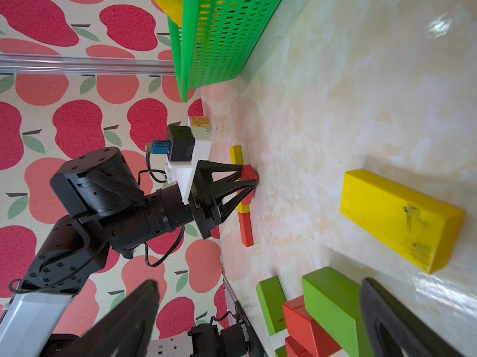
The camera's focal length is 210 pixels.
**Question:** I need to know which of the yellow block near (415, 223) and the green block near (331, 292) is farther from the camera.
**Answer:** the green block

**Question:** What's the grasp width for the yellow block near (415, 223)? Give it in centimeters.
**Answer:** 3.2 cm

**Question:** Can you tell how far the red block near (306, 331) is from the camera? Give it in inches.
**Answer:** 7.6 in

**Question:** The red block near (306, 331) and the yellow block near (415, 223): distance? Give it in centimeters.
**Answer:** 14.6 cm

